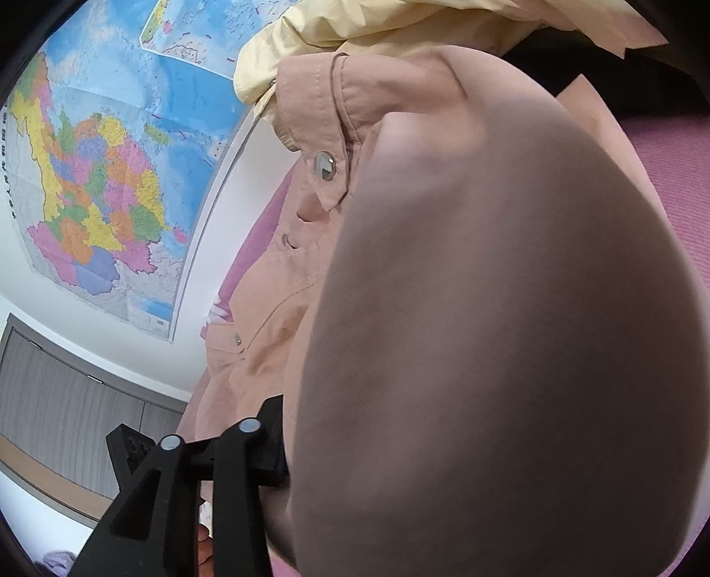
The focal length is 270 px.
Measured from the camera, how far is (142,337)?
69.2 cm

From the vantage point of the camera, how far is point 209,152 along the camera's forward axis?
0.859ft

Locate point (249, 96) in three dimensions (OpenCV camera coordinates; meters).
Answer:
(-0.079, -0.152, 0.143)

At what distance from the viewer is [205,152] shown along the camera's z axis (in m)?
0.262

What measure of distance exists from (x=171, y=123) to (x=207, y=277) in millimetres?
303

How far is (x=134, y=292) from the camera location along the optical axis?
0.496 metres

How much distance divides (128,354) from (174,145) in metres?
1.067

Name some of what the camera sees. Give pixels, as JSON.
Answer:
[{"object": "wall map", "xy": [102, 177]}]

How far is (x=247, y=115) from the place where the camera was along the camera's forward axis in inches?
9.10

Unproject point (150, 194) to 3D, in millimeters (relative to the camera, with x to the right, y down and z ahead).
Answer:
(-311, -166, 296)

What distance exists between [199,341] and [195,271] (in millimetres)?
330

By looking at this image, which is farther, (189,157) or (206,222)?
(206,222)

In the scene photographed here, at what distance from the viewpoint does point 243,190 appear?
317 mm

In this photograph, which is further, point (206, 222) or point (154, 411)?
point (154, 411)

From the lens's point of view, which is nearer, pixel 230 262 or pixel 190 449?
pixel 190 449

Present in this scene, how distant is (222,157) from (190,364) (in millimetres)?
839

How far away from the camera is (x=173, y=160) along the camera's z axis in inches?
10.23

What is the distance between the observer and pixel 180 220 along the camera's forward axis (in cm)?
34.6
